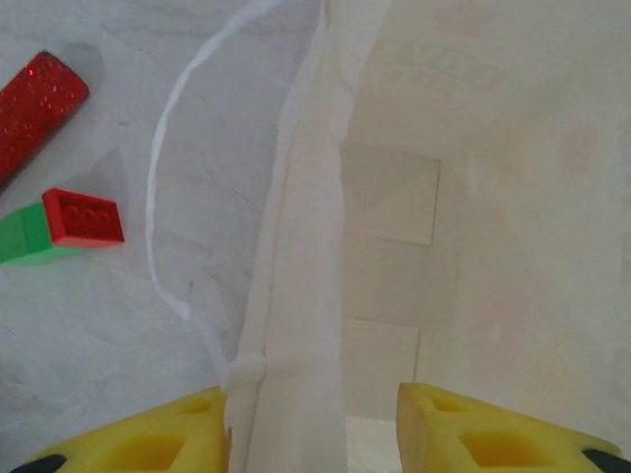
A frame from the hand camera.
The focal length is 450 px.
[request] Camera distance of the red-and-green brick at 58,226?
[A] 9.0 cm
[B] 26.9 cm
[C] 15.5 cm
[D] 5.2 cm
[reply] B
[request] Guess how far the white paper bag at 528,192 is from the lens.
[A] 24.1 cm
[B] 37.9 cm
[reply] A
[request] distance from the surface at 467,192 to the red-and-green brick at 58,226?
[A] 27.0 cm
[B] 40.1 cm
[reply] A
[request] Distance of the surface at 467,192 from the lens?
[A] 19.4 cm
[B] 31.7 cm
[C] 51.8 cm
[D] 84.7 cm
[reply] B
[request] If I drew a straight line from the surface at 600,153 to the white paper bag at 528,192, how long would it be?
[A] 5.5 cm
[B] 0.6 cm
[C] 2.6 cm
[D] 1.3 cm
[reply] A
[request] Estimate how far from the lens the surface at 612,362 is.
[A] 32.1 cm
[B] 64.0 cm
[C] 16.1 cm
[D] 127.7 cm
[reply] C
[request] Check whether the distance from the camera to the surface at 171,108 is below 20 cm.
[A] Yes
[B] No
[reply] B
